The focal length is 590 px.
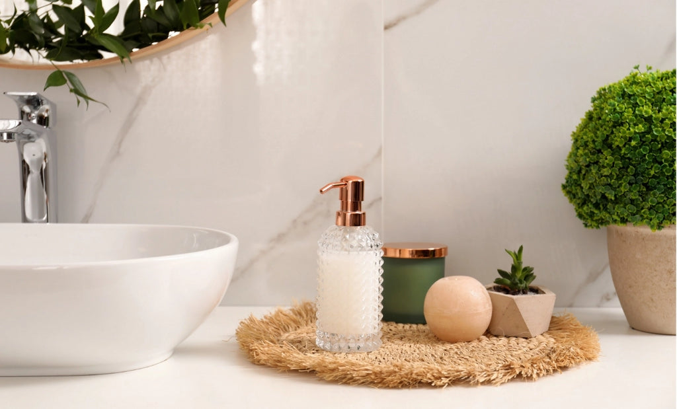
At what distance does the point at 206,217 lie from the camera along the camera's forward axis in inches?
36.7

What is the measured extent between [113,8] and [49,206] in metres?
0.31

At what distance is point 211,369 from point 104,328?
0.42 ft

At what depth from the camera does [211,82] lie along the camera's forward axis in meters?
0.92

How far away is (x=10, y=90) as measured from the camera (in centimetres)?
93

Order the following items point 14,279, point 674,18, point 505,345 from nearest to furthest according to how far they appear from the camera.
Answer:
point 14,279, point 505,345, point 674,18

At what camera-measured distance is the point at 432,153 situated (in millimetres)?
920

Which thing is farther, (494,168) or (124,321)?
(494,168)

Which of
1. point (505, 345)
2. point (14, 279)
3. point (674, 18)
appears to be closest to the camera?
point (14, 279)

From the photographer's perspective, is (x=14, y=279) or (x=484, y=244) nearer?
(x=14, y=279)

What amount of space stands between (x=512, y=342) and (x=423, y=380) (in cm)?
17

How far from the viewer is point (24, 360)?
1.86 ft

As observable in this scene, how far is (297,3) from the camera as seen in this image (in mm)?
910

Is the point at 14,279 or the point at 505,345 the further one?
the point at 505,345

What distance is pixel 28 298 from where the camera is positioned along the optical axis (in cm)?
53

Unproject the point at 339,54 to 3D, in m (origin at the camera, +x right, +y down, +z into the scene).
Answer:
(0.00, -0.23, 0.91)

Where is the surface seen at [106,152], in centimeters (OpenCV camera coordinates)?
(-36, -8, 93)

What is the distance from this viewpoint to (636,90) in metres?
0.74

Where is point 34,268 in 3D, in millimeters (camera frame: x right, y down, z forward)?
(-269, 57, 523)

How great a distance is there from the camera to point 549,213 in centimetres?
92

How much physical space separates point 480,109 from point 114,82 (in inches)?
22.4

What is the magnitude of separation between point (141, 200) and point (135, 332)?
40 centimetres

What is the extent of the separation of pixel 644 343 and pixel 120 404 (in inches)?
23.7
